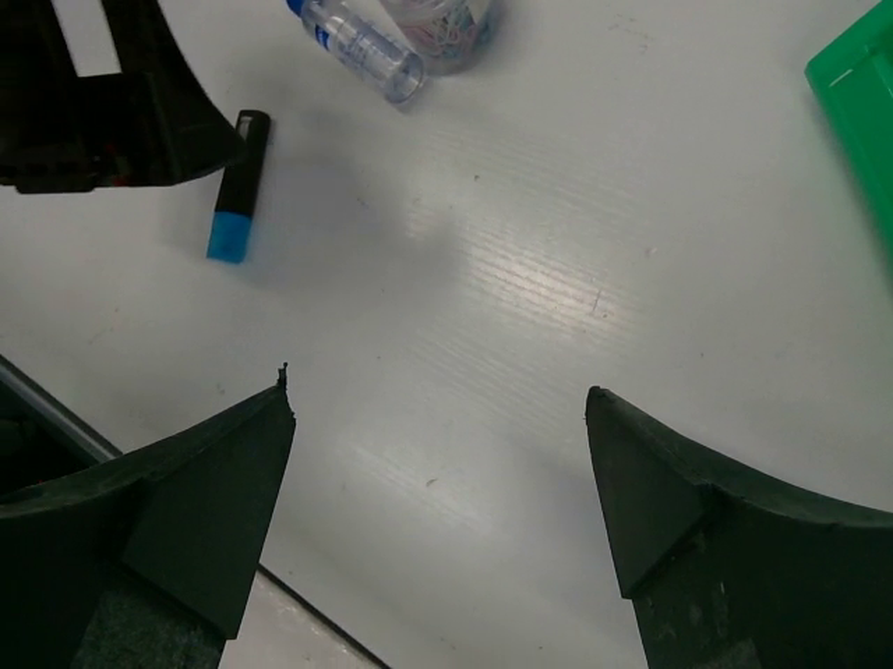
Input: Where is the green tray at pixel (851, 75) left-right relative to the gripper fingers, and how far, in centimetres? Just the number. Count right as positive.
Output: +16.8
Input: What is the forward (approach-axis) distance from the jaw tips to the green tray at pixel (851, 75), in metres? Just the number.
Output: 0.145
